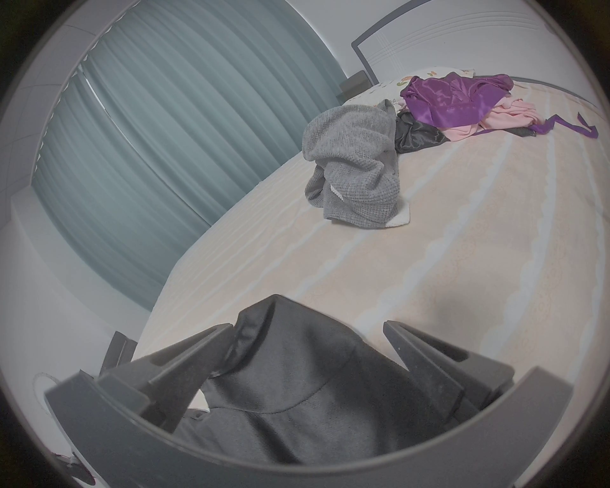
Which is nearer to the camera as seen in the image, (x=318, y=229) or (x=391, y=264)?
(x=391, y=264)

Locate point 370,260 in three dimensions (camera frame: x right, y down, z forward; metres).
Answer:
(0.065, 0.016, 0.154)

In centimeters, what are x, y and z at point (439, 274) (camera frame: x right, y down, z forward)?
(10.5, 2.4, 10.5)

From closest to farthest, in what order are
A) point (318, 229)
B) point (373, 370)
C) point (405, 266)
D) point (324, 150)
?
point (373, 370) < point (405, 266) < point (324, 150) < point (318, 229)

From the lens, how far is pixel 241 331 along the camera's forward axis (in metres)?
0.163

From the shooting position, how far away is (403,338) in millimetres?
71

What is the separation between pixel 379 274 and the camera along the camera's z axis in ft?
0.453

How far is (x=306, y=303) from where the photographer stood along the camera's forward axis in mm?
164

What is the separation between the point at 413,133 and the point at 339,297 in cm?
30.3

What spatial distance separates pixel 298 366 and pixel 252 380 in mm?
50

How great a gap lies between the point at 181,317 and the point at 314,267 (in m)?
0.388

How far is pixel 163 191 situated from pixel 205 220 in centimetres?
44.4

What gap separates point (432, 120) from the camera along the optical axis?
0.629 ft

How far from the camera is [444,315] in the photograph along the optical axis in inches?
3.37

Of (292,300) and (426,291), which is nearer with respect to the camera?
(426,291)

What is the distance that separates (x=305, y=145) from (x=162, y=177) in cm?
143.0

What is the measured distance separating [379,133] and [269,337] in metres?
0.291

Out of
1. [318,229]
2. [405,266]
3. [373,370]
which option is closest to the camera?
[373,370]

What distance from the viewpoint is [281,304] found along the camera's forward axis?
0.167m

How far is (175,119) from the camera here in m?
0.833

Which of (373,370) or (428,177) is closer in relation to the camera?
(373,370)

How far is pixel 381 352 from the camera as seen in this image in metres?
0.096

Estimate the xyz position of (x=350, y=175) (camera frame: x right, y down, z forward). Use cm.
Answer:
(5.2, -7.6, 17.1)
